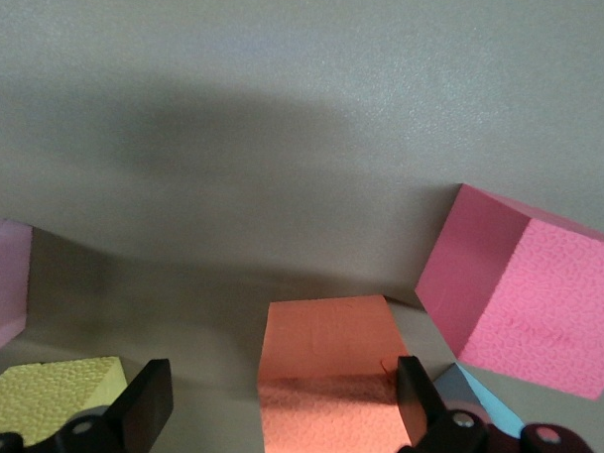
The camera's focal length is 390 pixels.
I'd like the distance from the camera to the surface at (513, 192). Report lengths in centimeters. Approx. 18.0 centimeters
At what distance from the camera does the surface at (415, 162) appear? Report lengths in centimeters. Approx. 17.6 centimeters
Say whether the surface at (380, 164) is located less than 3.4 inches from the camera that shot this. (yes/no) No
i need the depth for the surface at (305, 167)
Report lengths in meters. Approx. 0.177 meters
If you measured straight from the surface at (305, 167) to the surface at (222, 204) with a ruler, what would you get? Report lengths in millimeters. Approx. 43 millimeters
